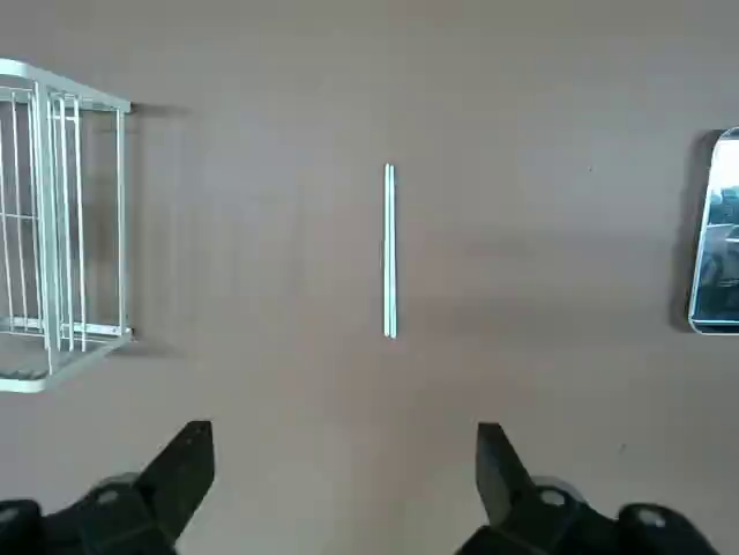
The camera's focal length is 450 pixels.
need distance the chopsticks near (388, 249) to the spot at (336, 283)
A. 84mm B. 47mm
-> A
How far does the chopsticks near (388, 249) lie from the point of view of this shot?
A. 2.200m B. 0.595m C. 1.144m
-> B
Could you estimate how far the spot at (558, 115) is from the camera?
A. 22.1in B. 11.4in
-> A
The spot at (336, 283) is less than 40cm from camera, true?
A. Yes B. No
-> B
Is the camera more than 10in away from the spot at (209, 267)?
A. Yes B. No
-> A
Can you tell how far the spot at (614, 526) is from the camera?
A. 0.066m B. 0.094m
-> B
